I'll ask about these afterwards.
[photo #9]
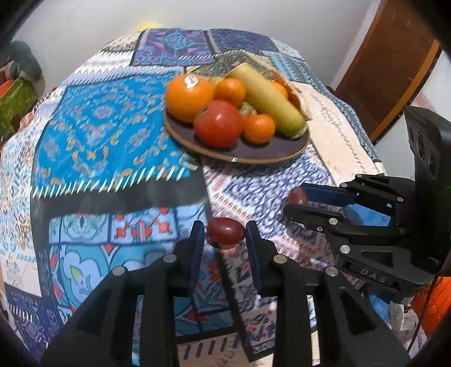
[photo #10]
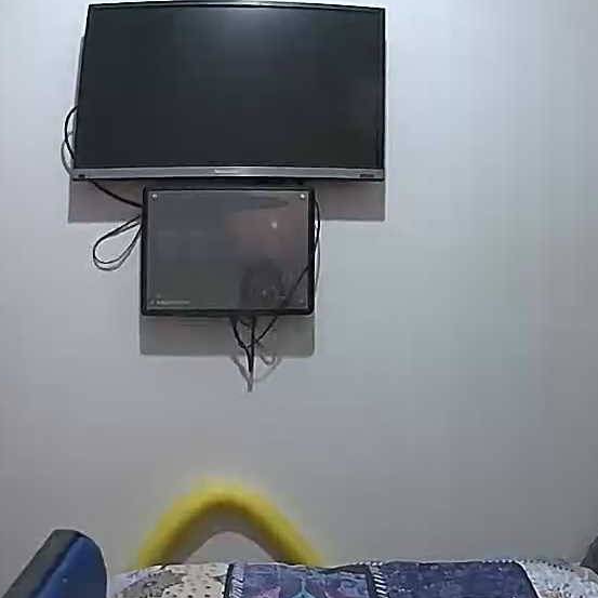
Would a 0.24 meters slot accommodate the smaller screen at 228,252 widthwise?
no
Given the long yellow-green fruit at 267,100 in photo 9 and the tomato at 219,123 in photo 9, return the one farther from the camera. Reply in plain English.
The long yellow-green fruit sits farther back.
